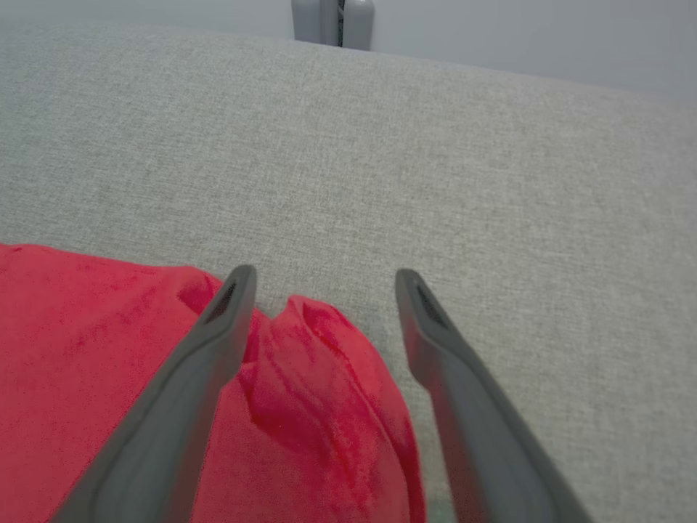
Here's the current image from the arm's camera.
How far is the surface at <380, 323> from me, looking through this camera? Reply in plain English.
From the lens, the surface at <380, 323> is about 14.6cm away.
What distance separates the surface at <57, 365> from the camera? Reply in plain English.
From where the picture was taken, the surface at <57, 365> is about 12.5cm away.
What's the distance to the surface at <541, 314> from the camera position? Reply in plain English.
From where the picture was taken, the surface at <541, 314> is about 15.3cm away.
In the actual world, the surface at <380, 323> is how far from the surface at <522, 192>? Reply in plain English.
Measured in 3D, the distance from the surface at <380, 323> to the surface at <522, 192> is 10.1cm.
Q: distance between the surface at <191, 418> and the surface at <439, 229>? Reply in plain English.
Straight-line distance, the surface at <191, 418> to the surface at <439, 229>: 13.3cm.
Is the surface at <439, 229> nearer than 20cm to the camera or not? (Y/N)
Y
